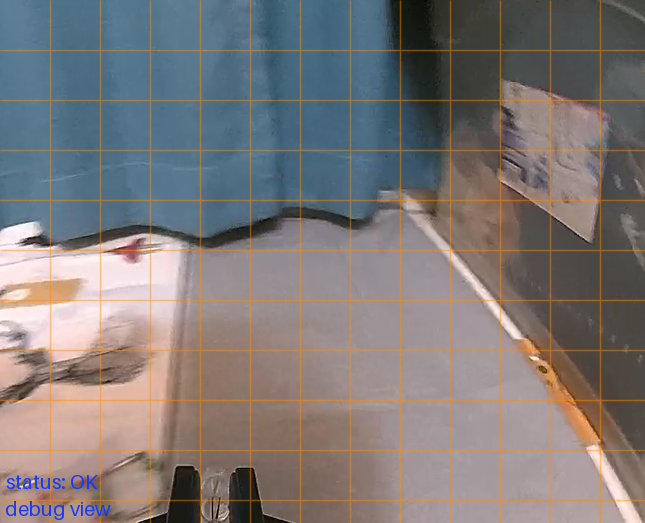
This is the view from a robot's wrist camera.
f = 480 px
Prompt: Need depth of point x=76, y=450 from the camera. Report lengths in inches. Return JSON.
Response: {"answer_in": 11.9}

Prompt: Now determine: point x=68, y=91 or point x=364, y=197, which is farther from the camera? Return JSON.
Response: {"answer": "point x=364, y=197"}

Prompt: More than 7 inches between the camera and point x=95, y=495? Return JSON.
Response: {"answer": true}

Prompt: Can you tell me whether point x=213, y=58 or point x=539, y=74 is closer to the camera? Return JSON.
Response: {"answer": "point x=539, y=74"}

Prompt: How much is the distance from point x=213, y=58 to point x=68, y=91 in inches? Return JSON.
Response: {"answer_in": 7.3}

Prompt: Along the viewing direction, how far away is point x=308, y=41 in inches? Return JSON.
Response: {"answer_in": 22.1}

